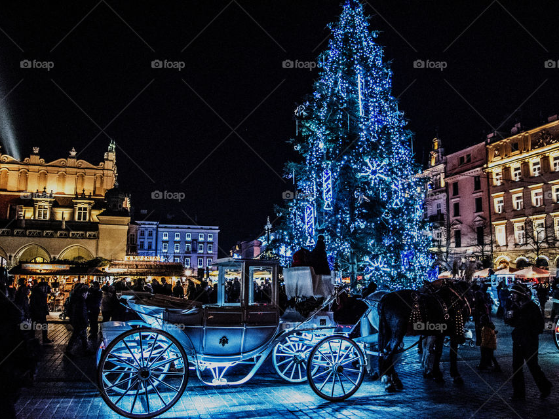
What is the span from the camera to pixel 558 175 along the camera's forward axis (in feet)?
128

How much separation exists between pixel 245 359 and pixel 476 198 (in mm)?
45371

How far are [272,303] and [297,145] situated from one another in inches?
483

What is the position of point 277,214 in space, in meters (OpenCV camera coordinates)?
(-0.08, 0.21, 19.53)

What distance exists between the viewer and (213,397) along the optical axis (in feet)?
24.1

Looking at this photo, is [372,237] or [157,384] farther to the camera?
[372,237]

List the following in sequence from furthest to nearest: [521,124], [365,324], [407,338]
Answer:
[521,124], [407,338], [365,324]

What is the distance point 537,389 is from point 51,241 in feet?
158

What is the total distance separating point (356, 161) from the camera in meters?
17.7

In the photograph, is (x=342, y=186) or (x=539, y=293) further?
(x=342, y=186)

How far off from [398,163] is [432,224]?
4762 mm

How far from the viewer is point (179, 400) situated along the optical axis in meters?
7.13

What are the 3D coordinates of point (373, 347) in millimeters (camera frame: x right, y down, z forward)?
(1862, 2751, 9035)

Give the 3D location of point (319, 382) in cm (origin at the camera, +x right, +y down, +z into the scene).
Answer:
(74, 318, 836)

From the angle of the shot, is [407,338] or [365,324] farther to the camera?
[407,338]

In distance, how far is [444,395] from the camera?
290 inches

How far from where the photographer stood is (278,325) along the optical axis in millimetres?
7439

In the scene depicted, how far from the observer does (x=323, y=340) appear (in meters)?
7.21

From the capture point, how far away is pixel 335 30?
19.2 metres

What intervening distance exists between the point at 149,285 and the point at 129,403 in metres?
9.23

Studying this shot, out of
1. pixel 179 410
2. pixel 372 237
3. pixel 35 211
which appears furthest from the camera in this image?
pixel 35 211

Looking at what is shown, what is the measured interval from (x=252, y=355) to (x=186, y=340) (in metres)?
1.14

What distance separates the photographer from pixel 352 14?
19.2 meters
